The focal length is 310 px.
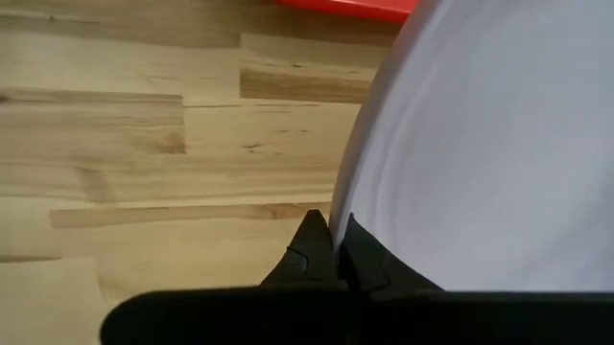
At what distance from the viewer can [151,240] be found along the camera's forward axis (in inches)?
10.26

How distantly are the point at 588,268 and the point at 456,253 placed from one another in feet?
0.38

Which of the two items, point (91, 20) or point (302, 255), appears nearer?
point (302, 255)

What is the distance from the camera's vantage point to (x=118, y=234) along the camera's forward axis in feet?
0.82

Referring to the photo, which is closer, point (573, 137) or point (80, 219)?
point (573, 137)

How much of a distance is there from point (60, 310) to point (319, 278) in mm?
310

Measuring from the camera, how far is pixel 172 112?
0.742 ft

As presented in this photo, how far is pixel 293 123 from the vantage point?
9.95 inches

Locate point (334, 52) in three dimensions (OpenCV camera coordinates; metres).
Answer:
(0.019, -0.095, 0.239)

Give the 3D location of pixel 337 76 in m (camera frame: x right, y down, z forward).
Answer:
(0.022, -0.079, 0.247)

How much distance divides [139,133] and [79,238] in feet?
0.33

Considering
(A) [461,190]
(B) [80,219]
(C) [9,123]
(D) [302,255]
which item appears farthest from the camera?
(B) [80,219]

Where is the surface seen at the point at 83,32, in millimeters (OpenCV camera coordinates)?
(-143, -91, 194)

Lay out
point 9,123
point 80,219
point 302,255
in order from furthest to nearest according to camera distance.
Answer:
point 80,219 → point 9,123 → point 302,255

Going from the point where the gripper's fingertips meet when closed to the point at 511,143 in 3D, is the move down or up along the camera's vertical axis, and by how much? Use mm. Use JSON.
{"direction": "up", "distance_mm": 37}

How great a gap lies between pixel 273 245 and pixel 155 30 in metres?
0.20

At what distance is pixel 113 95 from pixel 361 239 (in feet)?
0.69

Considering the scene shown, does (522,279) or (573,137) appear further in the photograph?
(522,279)

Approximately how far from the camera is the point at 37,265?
0.802ft

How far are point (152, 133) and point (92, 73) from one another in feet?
0.17

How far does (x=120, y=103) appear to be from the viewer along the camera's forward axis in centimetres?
21.5

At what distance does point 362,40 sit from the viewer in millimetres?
241

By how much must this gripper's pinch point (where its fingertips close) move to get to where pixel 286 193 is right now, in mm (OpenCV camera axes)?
(-30, -3, 166)

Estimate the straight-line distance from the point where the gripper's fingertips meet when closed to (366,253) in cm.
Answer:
3.6

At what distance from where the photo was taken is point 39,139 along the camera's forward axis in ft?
0.69

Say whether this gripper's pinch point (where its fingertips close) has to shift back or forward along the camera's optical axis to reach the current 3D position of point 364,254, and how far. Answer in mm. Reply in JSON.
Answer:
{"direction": "back", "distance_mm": 36}

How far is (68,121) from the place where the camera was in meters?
0.21
